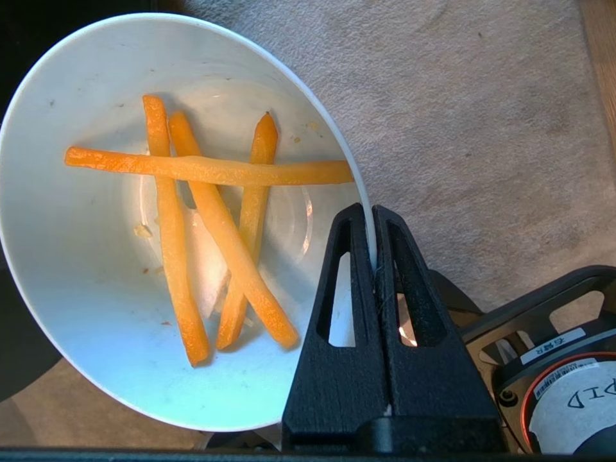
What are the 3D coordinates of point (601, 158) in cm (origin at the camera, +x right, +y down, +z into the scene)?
(49.2, -12.2, 65.9)

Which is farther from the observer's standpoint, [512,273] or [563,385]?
[512,273]

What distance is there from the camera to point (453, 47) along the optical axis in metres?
0.651

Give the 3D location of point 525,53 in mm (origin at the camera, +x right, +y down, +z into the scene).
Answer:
(344, -281, 632)

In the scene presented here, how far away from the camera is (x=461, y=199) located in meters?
0.730

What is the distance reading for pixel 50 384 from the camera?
107.7 cm

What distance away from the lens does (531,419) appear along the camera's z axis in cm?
23.3

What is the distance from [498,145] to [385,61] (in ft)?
0.777

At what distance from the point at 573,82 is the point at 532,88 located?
0.203 feet

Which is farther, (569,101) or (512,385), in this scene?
(569,101)

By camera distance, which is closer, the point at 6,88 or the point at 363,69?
the point at 6,88

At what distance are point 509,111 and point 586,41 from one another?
0.476ft

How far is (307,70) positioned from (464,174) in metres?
0.327

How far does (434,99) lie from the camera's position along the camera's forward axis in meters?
0.682

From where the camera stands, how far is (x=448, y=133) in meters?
0.694

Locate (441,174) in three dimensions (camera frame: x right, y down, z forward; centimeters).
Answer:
(23.8, -9.9, 72.1)

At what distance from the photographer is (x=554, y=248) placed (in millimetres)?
725

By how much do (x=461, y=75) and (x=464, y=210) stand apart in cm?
23.2

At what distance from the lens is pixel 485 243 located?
748mm

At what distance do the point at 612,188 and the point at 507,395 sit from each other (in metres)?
0.604

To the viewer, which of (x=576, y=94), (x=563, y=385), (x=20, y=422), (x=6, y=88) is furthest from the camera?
(x=20, y=422)

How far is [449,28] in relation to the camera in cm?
64.5

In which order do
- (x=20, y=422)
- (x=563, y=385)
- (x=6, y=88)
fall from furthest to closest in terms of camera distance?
(x=20, y=422), (x=6, y=88), (x=563, y=385)
